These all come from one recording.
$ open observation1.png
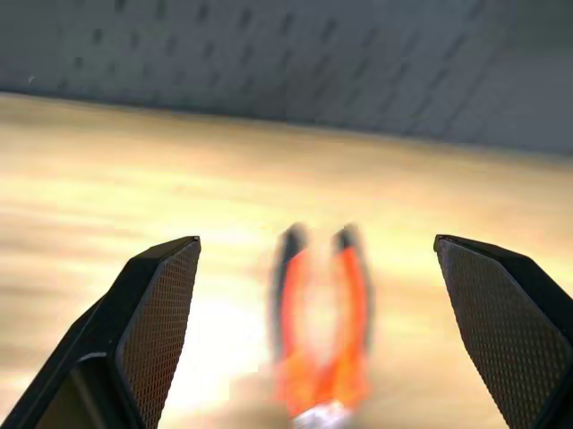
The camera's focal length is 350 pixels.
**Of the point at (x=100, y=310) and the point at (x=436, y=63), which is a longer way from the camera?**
the point at (x=436, y=63)

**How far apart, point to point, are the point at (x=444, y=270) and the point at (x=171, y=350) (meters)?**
0.077 m

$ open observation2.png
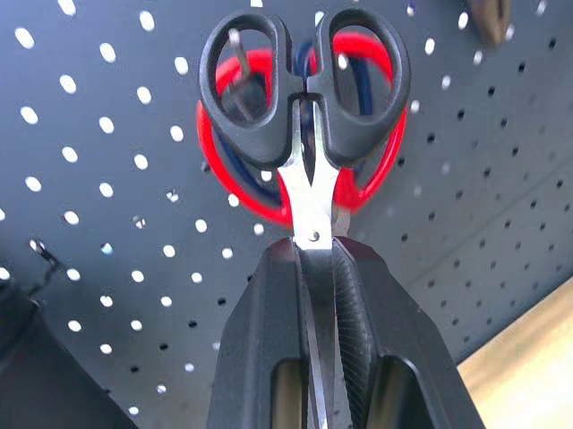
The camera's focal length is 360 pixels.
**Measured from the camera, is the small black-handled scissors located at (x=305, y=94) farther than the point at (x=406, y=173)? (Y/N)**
N

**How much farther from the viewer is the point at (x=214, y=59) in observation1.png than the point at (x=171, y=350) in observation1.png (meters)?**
0.183 m

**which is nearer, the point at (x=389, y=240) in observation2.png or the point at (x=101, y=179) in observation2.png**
the point at (x=101, y=179) in observation2.png

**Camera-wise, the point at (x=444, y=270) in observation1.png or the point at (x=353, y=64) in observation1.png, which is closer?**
the point at (x=444, y=270) in observation1.png

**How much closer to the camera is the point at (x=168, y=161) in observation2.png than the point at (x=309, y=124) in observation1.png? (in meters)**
0.140 m

